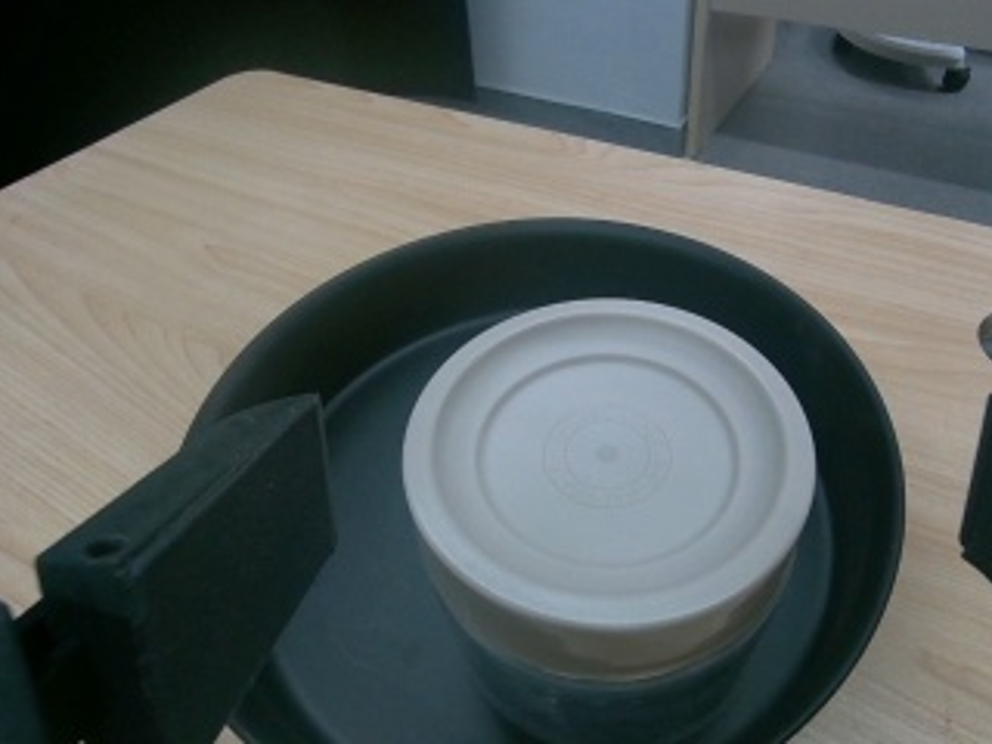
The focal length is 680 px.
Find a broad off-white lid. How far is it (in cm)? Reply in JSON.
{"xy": [609, 463], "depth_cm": 13.3}
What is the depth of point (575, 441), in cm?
13.7
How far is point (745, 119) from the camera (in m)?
1.680
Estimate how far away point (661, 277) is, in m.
0.255
